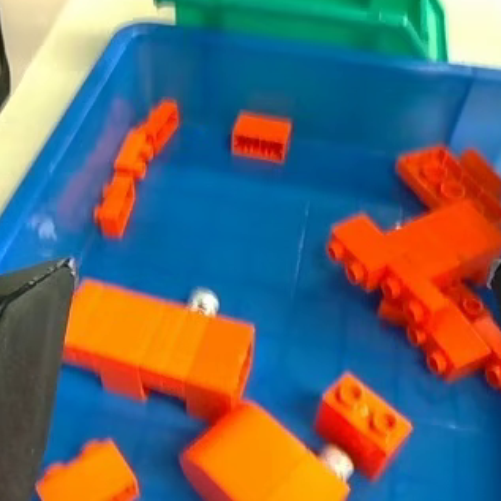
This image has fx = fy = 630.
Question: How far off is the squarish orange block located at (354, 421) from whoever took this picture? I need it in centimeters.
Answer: 21.2

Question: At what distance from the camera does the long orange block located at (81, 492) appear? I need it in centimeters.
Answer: 20.5

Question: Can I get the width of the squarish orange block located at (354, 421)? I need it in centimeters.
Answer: 3.0

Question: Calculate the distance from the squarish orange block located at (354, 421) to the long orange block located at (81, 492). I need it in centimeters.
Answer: 9.4

